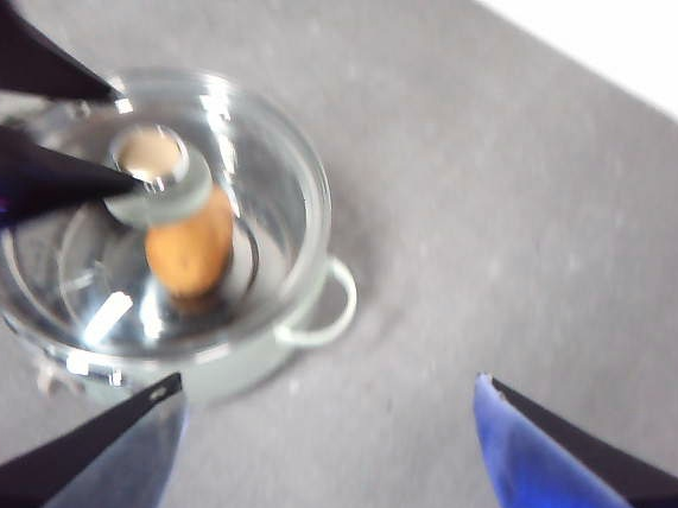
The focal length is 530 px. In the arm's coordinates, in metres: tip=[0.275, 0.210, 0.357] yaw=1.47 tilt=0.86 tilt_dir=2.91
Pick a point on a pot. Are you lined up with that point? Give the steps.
Pot: pixel (258, 354)
Going straight down, the gripper lands at: (259, 507)
Gap right in the image ≈ -0.013 m
Gap up in the image ≈ 0.092 m
Image right, in the arm's axes = (cos(yaw), sin(yaw)) = (cos(1.47), sin(1.47)) = (0.101, 0.995)
Image up, in the arm's axes = (-sin(yaw), cos(yaw)) = (-0.995, 0.101)
Move = gap right * image right + gap up * image up = -0.013 * (0.101, 0.995) + 0.092 * (-0.995, 0.101) = (-0.093, -0.004) m
New position = tip + move = (0.275, 0.210) + (-0.093, -0.004) = (0.182, 0.206) m
Length of the move = sqrt((-0.093)^2 + (-0.004)^2) = 0.093 m
Lined up (within 0.02 m)? 0.093 >= 0.02, so no
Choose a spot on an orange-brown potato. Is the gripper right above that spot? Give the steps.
Orange-brown potato: pixel (188, 252)
Going straight down, the gripper lands at: (259, 507)
Gap right in the image ≈ -0.072 m
Gap up in the image ≈ 0.168 m
Image right, in the arm's axes = (cos(yaw), sin(yaw)) = (cos(1.47), sin(1.47)) = (0.101, 0.995)
Image up, in the arm's axes = (-sin(yaw), cos(yaw)) = (-0.995, 0.101)
Move = gap right * image right + gap up * image up = -0.072 * (0.101, 0.995) + 0.168 * (-0.995, 0.101) = (-0.174, -0.055) m
New position = tip + move = (0.275, 0.210) + (-0.174, -0.055) = (0.101, 0.155) m
Length of the move = sqrt((-0.174)^2 + (-0.055)^2) = 0.182 m
Lined up (within 0.02 m)? 0.182 >= 0.02, so no
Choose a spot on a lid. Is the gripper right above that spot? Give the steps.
Lid: pixel (263, 166)
Going straight down, the gripper lands at: (259, 507)
Gap right in the image ≈ -0.022 m
Gap up in the image ≈ 0.244 m
Image right, in the arm's axes = (cos(yaw), sin(yaw)) = (cos(1.47), sin(1.47)) = (0.101, 0.995)
Image up, in the arm's axes = (-sin(yaw), cos(yaw)) = (-0.995, 0.101)
Move = gap right * image right + gap up * image up = -0.022 * (0.101, 0.995) + 0.244 * (-0.995, 0.101) = (-0.245, 0.003) m
New position = tip + move = (0.275, 0.210) + (-0.245, 0.003) = (0.030, 0.213) m
Length of the move = sqrt((-0.245)^2 + 0.003^2) = 0.245 m
Lined up (within 0.02 m)? 0.245 >= 0.02, so no
